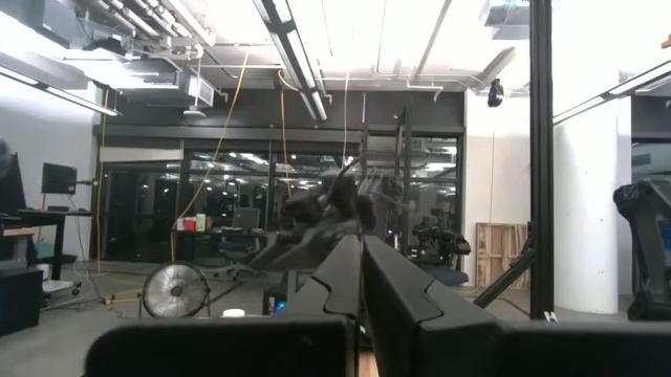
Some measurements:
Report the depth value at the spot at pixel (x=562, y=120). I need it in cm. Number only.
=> 359.4
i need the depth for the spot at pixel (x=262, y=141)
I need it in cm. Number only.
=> 474.3
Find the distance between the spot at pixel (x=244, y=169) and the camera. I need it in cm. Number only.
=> 475.1
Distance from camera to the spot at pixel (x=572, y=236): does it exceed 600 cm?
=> No
